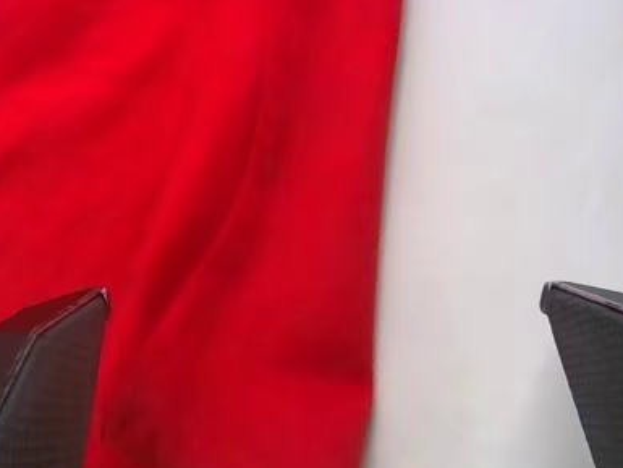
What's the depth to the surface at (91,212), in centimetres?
13.0 centimetres
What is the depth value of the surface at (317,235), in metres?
0.123 metres
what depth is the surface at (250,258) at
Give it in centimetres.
12.0 centimetres
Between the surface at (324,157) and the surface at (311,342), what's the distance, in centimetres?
4.1 centimetres
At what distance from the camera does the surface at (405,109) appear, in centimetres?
14.5 centimetres
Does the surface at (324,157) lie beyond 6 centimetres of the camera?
yep
